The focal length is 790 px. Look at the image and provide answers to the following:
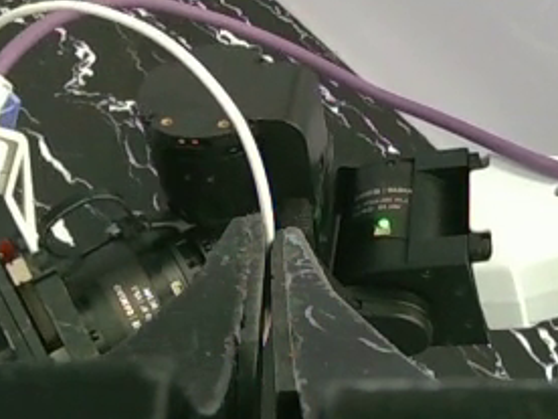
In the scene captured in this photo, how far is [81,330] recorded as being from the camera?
0.313 meters

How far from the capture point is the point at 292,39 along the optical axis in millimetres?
846

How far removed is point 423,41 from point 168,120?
23.49 inches

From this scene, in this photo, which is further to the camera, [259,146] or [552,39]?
[552,39]

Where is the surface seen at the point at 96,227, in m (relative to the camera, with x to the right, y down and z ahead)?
(-0.142, 0.013, 0.615)

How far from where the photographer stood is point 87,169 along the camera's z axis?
0.644 m

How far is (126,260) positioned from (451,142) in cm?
57.2

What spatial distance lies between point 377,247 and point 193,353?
0.815ft

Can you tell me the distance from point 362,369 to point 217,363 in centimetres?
1.5

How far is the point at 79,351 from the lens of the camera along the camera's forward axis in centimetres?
31.2

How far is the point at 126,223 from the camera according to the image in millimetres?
354

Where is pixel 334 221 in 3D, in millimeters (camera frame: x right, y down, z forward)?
(25, 5, 350)

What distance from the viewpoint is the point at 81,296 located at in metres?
0.321

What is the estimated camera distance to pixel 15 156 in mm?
322

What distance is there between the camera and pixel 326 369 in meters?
0.083

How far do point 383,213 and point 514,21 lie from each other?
50.1 cm

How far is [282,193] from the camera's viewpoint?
31.6 centimetres

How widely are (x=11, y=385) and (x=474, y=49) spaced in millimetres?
816

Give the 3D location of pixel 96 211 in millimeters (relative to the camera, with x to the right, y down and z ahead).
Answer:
(-144, 1, 623)
